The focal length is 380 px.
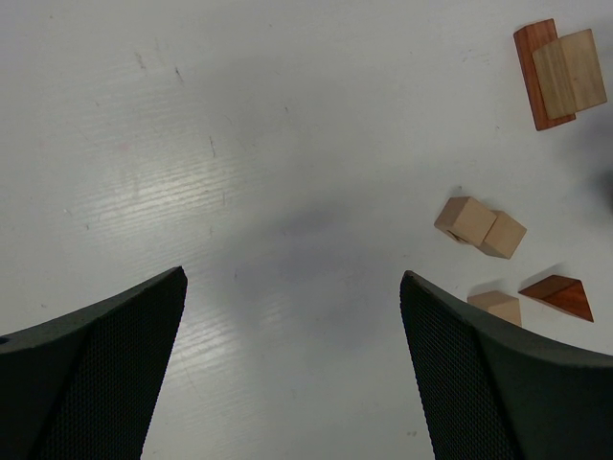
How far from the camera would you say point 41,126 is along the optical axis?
0.27 metres

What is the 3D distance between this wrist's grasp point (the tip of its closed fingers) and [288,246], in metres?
0.15

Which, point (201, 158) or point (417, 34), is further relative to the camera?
point (417, 34)

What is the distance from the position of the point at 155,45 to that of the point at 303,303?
227 mm

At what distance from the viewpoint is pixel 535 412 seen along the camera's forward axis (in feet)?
0.20

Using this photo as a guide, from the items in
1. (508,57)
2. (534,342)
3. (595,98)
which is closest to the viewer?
(534,342)

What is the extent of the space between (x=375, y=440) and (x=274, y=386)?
0.347ft

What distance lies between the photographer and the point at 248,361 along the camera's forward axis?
30.3 centimetres

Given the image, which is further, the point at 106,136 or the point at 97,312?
the point at 106,136

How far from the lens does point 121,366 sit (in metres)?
0.10

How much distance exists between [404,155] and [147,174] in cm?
20.6

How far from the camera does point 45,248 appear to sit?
27.1 centimetres

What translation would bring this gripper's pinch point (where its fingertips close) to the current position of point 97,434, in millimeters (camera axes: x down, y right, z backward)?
(30, -43, 61)

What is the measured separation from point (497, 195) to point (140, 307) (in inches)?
12.59

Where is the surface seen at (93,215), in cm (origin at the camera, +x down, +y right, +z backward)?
(-1.3, -15.7, -27.5)

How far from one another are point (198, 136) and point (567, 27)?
342 millimetres

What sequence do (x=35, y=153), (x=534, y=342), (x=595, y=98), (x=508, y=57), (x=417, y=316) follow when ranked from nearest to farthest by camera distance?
(x=534, y=342)
(x=417, y=316)
(x=35, y=153)
(x=595, y=98)
(x=508, y=57)

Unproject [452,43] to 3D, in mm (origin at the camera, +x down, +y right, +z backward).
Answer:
(-161, 126, -318)

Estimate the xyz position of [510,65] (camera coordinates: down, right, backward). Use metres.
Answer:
(-0.148, 0.182, -0.329)

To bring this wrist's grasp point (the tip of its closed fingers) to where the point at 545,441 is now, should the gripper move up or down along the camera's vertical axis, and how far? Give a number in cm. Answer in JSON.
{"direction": "down", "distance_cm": 1.8}

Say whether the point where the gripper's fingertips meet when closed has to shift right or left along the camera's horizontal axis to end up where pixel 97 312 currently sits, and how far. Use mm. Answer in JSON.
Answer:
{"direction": "left", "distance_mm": 48}

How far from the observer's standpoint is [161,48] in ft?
0.91

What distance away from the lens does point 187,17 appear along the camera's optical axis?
0.914 feet

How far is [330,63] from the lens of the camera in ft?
0.98

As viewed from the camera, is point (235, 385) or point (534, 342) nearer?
point (534, 342)

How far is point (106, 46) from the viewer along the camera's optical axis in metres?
0.27

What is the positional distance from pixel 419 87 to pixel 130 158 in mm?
239
